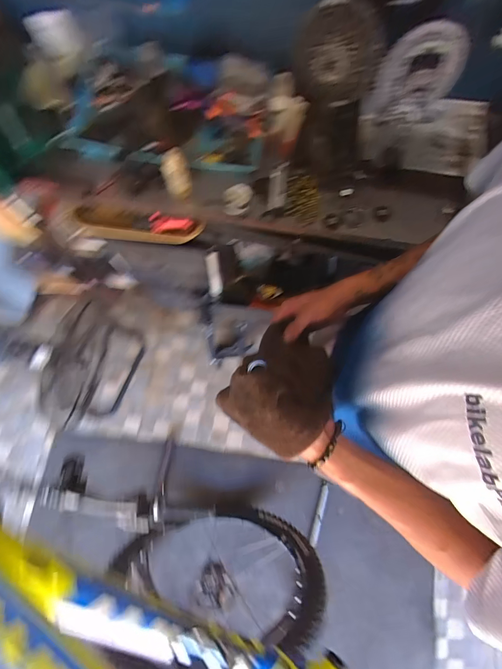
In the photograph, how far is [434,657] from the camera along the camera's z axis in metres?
1.312

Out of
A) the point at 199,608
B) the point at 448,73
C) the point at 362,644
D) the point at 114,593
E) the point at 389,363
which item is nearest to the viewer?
the point at 389,363

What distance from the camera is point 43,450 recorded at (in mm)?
1484

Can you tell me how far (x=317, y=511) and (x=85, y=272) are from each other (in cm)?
151.0

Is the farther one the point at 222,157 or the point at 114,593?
the point at 222,157

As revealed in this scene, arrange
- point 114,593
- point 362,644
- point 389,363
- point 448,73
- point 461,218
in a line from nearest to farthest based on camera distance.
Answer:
point 461,218, point 389,363, point 114,593, point 448,73, point 362,644

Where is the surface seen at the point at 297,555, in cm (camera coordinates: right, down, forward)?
(16.1, 76.3, 110.9)

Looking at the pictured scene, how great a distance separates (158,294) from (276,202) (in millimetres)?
840

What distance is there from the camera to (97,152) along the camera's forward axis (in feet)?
2.452

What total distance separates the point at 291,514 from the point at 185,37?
162.3 centimetres

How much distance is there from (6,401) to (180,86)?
62.81 inches

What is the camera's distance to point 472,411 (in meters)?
0.259

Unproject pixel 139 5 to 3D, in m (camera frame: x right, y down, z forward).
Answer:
(-0.245, -0.725, 0.707)

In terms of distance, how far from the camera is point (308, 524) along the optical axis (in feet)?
4.429

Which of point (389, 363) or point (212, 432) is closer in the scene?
point (389, 363)

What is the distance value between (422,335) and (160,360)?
1428 millimetres

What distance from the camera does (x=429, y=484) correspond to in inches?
13.68

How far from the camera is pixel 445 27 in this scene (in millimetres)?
639

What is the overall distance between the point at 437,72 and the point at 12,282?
65.04 inches

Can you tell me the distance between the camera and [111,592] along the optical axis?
421 millimetres

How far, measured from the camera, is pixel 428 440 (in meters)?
0.310

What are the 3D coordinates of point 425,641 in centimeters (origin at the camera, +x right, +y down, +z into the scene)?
(72.2, 127.1, 133.2)

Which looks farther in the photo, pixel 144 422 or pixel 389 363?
pixel 144 422
